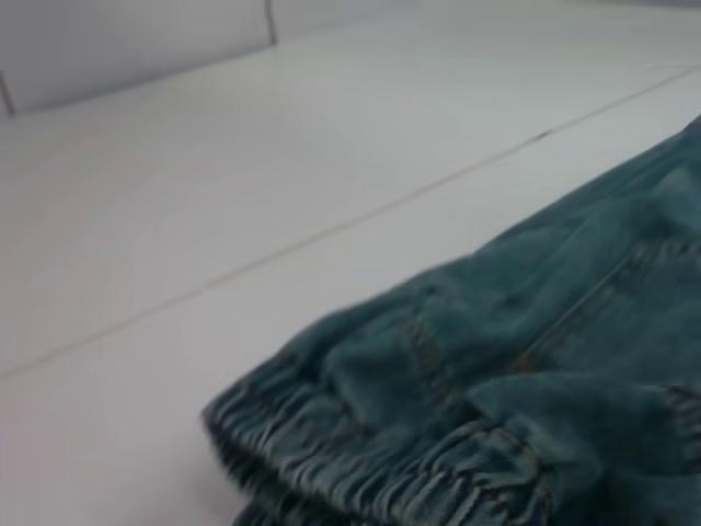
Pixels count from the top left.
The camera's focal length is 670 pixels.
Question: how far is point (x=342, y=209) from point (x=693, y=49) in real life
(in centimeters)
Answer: Just about 50.3 centimeters.

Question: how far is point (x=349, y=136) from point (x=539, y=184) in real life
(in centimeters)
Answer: Just about 21.1 centimeters.

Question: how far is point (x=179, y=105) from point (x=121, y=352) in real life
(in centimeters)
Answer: Just about 51.3 centimeters.

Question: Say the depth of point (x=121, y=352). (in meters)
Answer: Close to 0.377 meters.

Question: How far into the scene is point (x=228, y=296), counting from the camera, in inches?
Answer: Depth: 16.3 inches.

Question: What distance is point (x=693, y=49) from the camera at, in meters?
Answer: Roughly 0.749 meters from the viewpoint.

